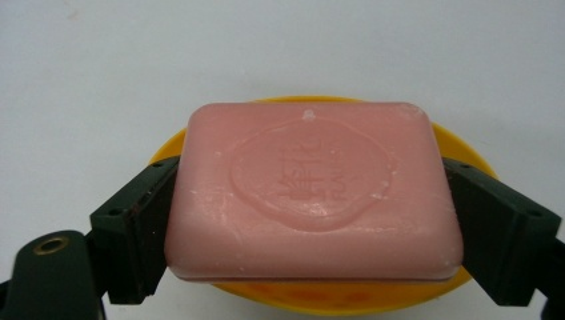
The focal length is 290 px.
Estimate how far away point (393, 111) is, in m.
0.084
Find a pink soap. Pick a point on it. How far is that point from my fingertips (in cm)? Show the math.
Where the fingertips would meet: pixel (304, 176), depth ≈ 11.2 cm
Pink soap: pixel (312, 198), depth ≈ 7.2 cm
Forward = object depth - fingertip depth = 7.2 - 11.2 = -4.0 cm
Right of the fingertips ≈ -0.1 cm
Down from the fingertips ≈ 0.3 cm
Total distance = √(forward² + right² + down²) = √((-4.0)² + (-0.1)² + 0.3²) = 4.0 cm
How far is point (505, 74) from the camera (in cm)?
17.5
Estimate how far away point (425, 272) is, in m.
0.067
